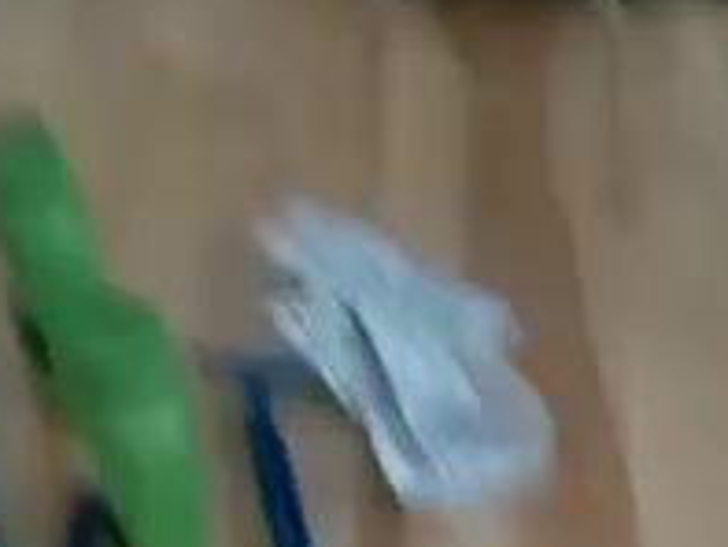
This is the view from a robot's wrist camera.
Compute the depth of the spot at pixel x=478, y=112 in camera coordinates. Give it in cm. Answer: 50.7
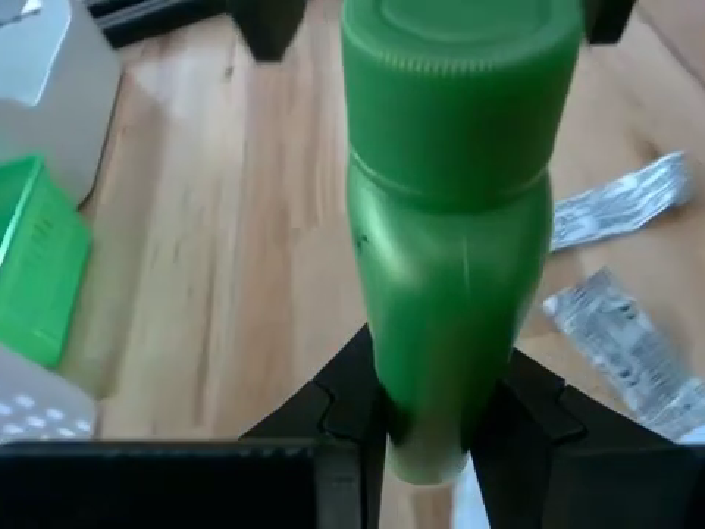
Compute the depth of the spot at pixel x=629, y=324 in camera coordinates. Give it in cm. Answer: 16.9
